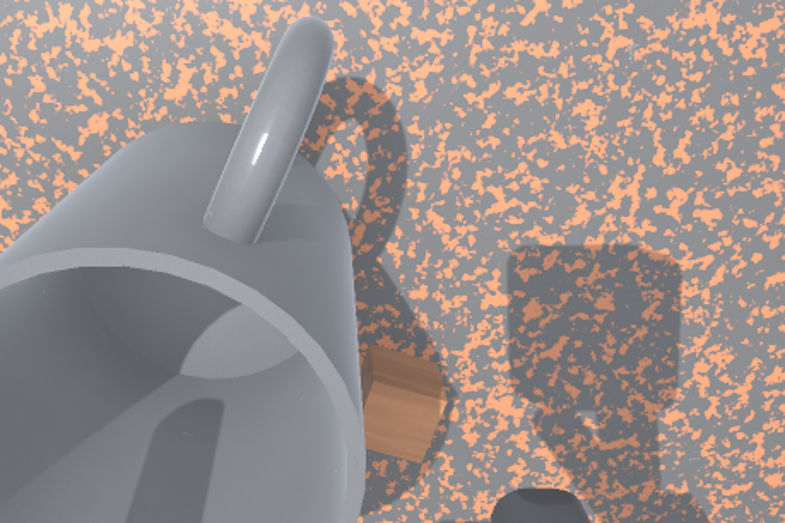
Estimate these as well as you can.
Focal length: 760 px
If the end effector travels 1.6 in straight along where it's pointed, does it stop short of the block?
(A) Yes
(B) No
(A)
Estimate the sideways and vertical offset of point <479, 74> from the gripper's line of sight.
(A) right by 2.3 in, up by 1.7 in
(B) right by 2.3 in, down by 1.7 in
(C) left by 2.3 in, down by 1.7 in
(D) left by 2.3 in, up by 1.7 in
(A)
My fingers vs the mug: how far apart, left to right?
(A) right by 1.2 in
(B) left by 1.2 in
(B)
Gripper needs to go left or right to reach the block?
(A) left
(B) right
(B)
